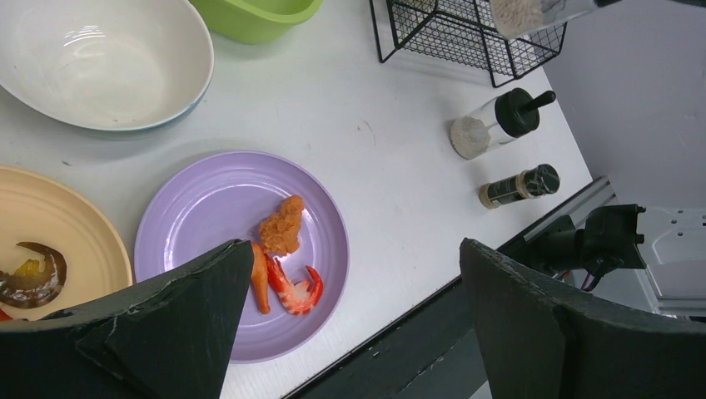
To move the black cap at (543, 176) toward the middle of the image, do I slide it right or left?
left
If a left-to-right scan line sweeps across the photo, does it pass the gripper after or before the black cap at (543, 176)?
before
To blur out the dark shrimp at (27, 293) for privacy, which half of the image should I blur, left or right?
left
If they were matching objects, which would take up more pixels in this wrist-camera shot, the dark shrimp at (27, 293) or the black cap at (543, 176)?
the dark shrimp
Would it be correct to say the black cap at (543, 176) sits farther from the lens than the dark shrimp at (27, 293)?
yes
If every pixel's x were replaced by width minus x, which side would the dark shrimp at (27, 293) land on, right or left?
right
